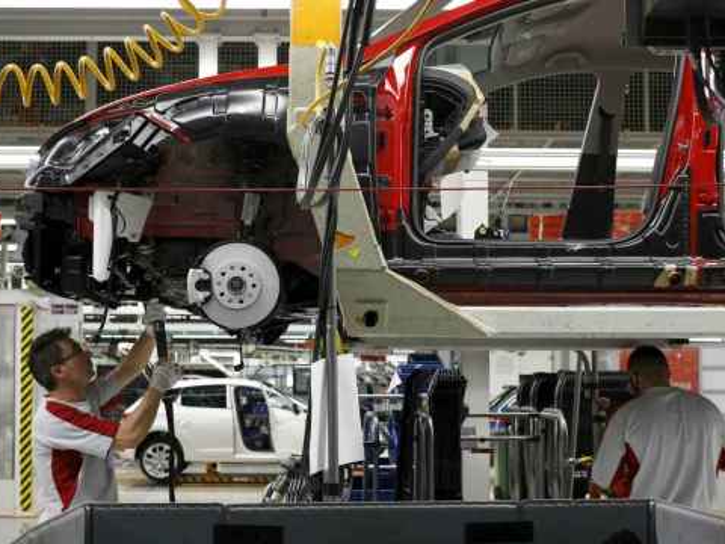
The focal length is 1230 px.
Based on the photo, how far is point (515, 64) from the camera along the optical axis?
5237 mm

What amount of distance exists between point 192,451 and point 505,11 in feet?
37.7

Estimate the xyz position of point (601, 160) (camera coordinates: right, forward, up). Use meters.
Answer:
(1.11, 5.67, 0.51)

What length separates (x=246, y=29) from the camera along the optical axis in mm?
8378

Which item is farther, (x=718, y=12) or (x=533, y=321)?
(x=533, y=321)

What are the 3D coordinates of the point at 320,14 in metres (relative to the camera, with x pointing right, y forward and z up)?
(-0.12, 3.53, 0.74)

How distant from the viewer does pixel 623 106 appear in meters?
5.74

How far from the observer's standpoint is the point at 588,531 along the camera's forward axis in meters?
3.01

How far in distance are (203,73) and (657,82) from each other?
309 centimetres

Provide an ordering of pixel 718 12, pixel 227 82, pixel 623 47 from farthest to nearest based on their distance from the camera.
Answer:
1. pixel 623 47
2. pixel 227 82
3. pixel 718 12

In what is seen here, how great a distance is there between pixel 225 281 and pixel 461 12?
1310mm

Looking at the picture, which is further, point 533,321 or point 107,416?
point 107,416

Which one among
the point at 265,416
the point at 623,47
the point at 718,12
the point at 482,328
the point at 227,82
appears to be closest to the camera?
the point at 718,12

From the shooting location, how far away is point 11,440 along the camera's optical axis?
1189 cm

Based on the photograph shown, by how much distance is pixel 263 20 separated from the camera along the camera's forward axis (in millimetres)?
8273

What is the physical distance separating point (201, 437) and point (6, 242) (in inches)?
160

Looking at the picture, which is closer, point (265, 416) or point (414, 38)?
point (414, 38)

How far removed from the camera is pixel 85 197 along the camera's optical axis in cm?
479

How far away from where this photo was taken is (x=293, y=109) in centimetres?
358

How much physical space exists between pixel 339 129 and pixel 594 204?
221 centimetres

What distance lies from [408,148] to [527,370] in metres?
11.0

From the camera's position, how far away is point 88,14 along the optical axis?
825 centimetres

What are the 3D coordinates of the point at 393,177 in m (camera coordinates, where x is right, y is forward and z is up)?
(0.11, 4.42, 0.34)
